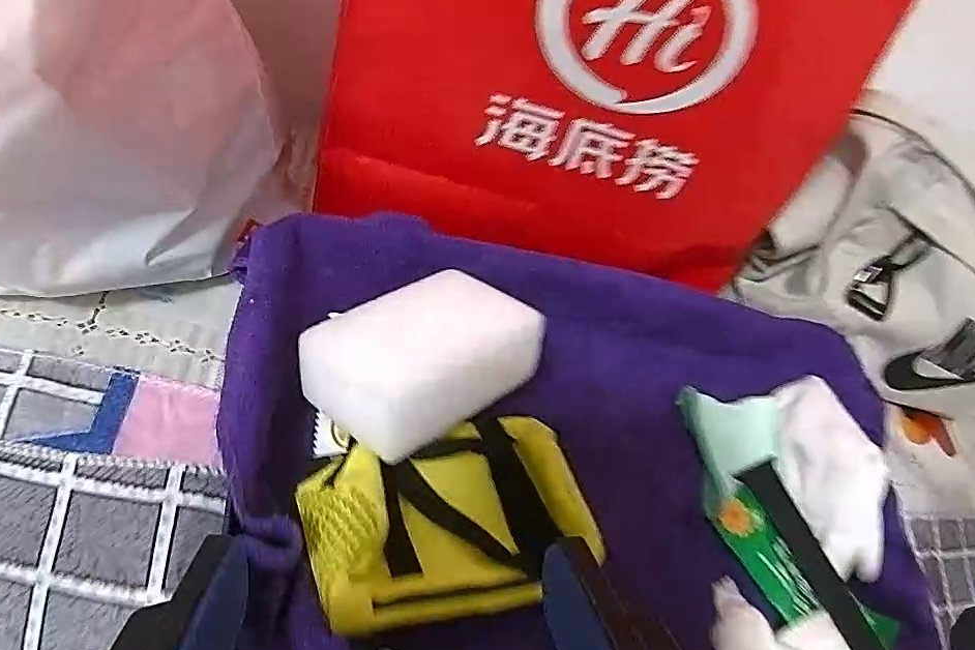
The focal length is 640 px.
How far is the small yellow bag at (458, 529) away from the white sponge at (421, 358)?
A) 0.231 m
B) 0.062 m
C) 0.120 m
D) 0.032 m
B

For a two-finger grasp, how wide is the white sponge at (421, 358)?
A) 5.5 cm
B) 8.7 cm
A

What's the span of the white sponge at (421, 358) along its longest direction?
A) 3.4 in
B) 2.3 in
A

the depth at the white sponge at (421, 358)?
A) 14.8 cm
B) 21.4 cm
B

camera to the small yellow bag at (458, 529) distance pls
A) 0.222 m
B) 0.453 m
A

